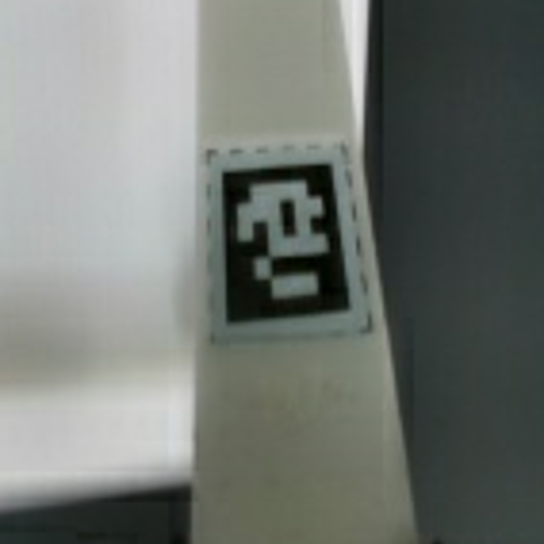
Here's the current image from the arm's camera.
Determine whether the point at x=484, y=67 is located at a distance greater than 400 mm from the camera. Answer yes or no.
no
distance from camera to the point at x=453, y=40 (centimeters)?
27.5 cm
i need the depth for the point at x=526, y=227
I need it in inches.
12.1 in
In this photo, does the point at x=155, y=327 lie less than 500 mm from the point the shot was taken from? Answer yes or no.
yes
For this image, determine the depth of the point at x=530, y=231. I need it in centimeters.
30.9 cm
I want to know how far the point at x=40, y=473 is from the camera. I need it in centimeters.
29.8 cm
